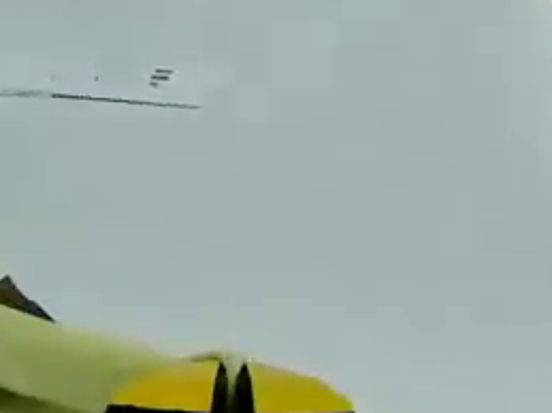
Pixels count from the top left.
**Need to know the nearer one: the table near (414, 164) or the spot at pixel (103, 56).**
The table near (414, 164) is in front.

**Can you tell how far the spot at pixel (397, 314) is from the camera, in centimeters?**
Depth: 18.9 centimeters.

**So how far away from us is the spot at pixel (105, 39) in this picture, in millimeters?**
Roughly 368 millimeters.

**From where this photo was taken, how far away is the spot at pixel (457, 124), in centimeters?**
Maybe 29.5 centimeters.

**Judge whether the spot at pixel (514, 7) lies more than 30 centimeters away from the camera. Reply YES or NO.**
YES

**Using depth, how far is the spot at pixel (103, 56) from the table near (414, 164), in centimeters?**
My estimate is 26.3 centimeters.

